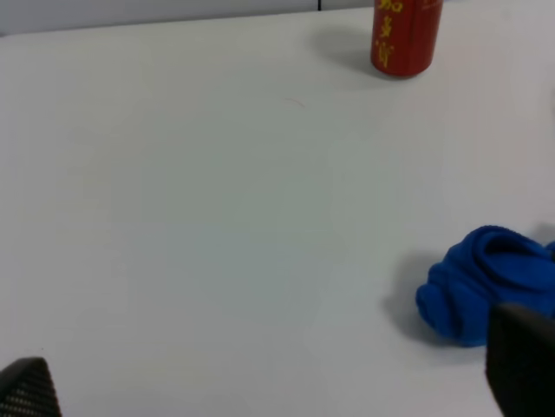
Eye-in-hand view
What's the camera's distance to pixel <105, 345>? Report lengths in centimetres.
37.7 cm
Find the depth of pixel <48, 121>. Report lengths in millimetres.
543 mm
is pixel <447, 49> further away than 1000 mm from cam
no
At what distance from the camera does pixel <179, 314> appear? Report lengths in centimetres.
39.1 cm
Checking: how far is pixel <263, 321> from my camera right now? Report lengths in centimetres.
38.5 cm
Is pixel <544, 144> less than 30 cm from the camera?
no
